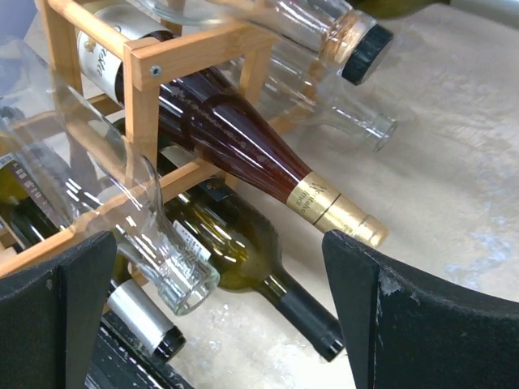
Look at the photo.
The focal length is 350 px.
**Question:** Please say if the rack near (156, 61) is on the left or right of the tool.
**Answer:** left

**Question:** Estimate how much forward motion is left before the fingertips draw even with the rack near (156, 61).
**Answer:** 9.2 centimeters

